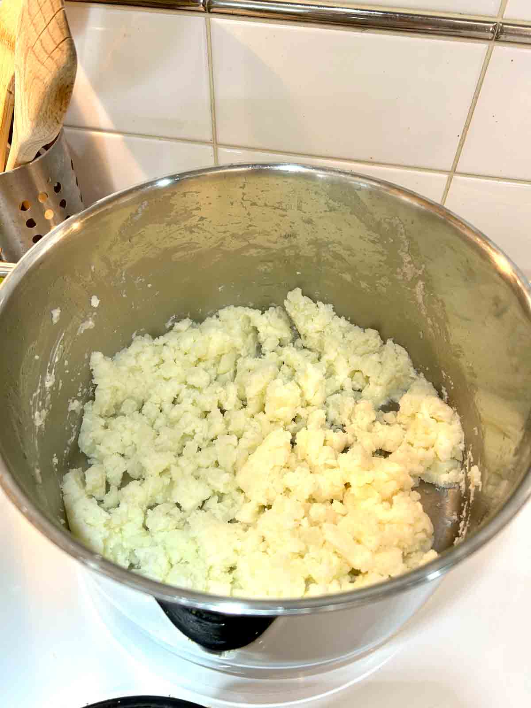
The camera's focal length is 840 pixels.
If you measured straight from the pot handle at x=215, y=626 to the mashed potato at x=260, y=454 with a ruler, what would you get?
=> roughly 13.3 centimeters
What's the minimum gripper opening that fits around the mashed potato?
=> roughly 23.0 centimeters
